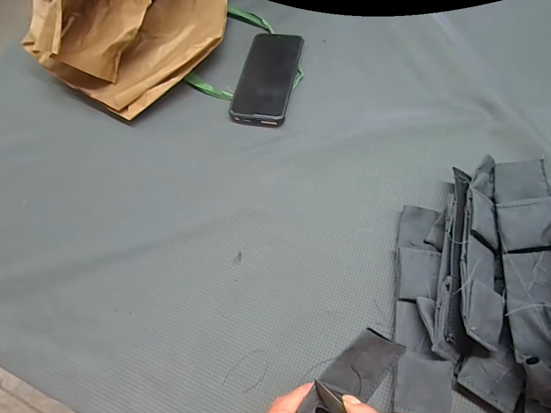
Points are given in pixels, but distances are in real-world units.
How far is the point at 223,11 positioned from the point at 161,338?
0.467m

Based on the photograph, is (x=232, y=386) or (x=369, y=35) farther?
(x=369, y=35)

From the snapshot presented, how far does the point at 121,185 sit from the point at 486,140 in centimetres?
45.5

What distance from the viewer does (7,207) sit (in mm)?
381

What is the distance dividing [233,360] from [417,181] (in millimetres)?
287

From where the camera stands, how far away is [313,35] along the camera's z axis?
1.642 feet

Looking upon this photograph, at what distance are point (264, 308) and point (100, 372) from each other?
175 mm

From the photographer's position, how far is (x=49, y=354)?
32.6 centimetres

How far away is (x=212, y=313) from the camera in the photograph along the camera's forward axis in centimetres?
32.9

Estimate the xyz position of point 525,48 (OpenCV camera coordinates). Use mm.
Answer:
(380, -239, 477)

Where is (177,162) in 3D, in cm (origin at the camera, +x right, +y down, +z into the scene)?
(-12.6, -5.7, 40.5)

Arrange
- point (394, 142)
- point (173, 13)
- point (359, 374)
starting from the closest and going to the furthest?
point (359, 374)
point (394, 142)
point (173, 13)

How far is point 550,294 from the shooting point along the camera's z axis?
10.74 inches

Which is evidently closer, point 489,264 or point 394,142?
point 489,264

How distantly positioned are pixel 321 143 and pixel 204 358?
0.282m

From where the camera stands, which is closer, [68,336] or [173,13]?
[68,336]

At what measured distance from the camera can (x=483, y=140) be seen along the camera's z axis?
38.9 centimetres

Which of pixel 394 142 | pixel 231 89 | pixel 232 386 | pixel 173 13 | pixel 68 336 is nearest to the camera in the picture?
pixel 232 386

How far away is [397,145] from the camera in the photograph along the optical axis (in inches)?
15.65

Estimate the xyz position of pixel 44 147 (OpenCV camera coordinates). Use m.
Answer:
(-0.302, -0.077, 0.412)

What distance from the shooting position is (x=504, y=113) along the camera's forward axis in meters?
0.410

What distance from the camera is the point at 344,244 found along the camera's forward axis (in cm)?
35.1

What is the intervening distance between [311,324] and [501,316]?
171mm
